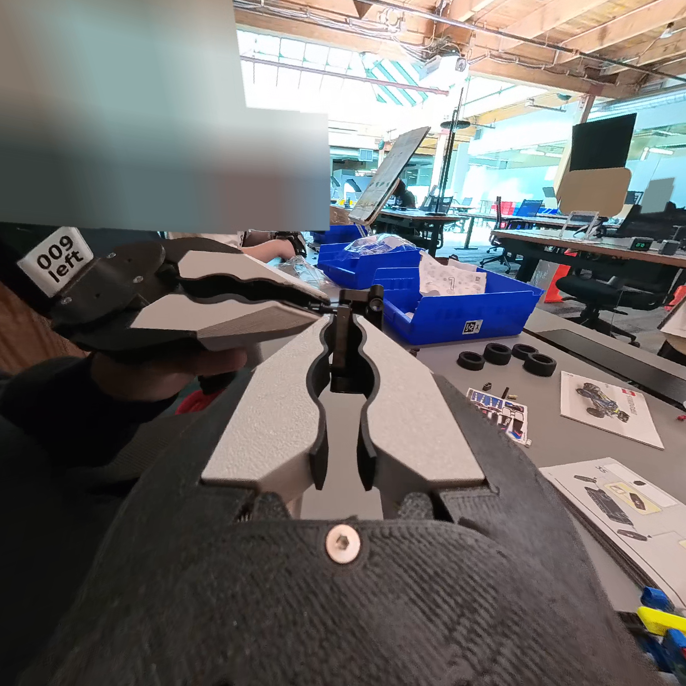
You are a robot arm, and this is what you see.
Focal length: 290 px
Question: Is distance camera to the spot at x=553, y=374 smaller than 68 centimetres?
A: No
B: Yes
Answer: B

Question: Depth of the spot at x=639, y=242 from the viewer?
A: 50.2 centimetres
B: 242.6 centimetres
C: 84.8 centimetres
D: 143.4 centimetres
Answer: D

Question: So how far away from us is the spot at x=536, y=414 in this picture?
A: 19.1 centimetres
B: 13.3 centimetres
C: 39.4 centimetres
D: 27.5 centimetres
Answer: C

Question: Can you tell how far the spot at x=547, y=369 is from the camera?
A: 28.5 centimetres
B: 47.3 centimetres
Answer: B

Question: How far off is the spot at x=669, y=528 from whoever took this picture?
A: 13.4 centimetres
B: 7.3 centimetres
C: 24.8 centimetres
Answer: C

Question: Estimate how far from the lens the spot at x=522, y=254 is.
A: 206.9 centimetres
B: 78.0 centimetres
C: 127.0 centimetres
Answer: A

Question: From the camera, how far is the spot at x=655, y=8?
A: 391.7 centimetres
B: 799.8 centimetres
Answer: A

